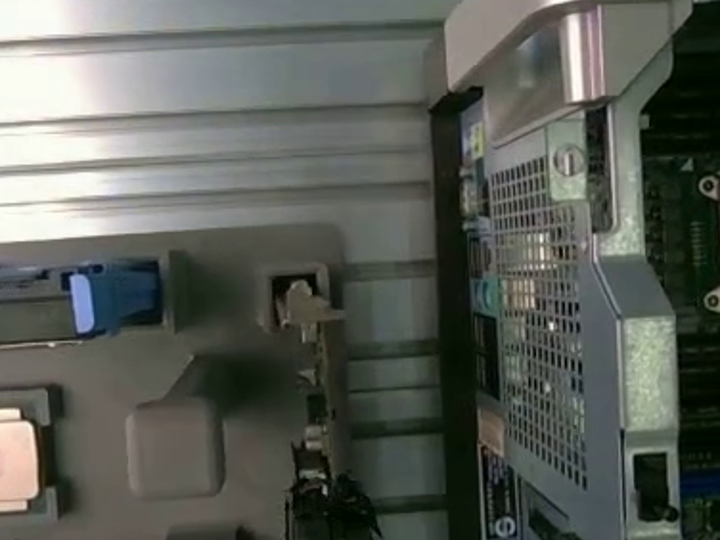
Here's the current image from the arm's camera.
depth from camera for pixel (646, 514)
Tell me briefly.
8.6 inches from the camera.
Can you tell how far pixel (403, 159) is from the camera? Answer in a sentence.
That's 15.0 inches.
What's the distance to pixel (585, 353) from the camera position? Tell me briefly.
Estimated at 9.5 inches.
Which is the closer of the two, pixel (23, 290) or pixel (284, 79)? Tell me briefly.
Closer: pixel (23, 290)
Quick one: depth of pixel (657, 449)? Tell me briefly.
Roughly 8.7 inches from the viewpoint.
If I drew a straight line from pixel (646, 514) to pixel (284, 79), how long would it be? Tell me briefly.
About 10.0 inches, straight-line.
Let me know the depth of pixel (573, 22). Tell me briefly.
Estimated at 8.8 inches.
